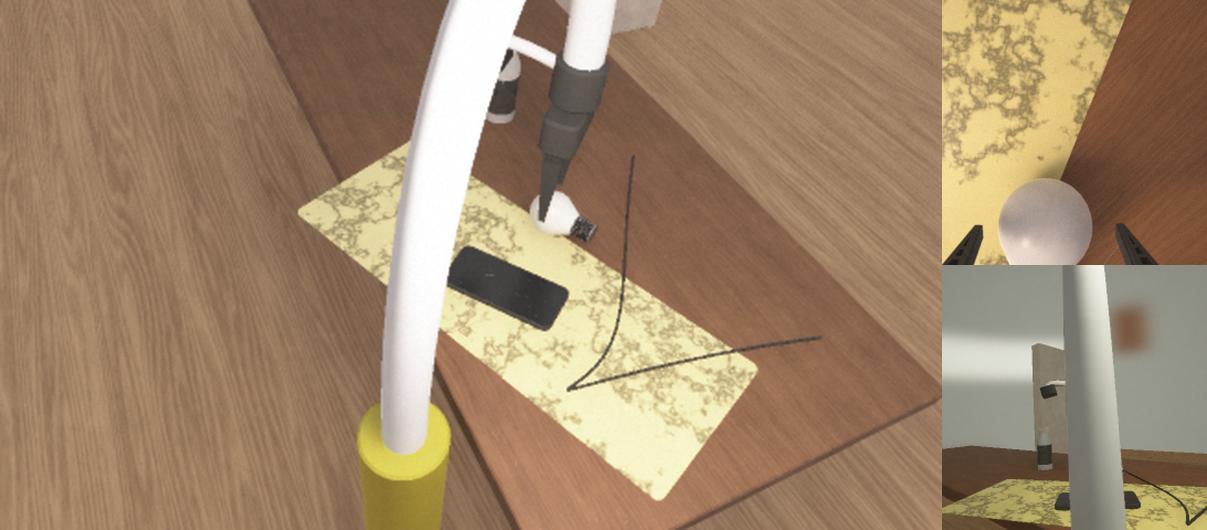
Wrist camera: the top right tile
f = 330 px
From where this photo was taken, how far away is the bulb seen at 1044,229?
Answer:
Roughly 16.7 cm.
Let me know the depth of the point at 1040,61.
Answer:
Roughly 19.8 cm.
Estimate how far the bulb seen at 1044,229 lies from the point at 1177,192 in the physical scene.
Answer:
Roughly 10.1 cm.
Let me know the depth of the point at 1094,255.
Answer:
Roughly 23.2 cm.
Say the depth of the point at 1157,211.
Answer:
Roughly 22.6 cm.
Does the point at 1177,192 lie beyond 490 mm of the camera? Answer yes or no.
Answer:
No.
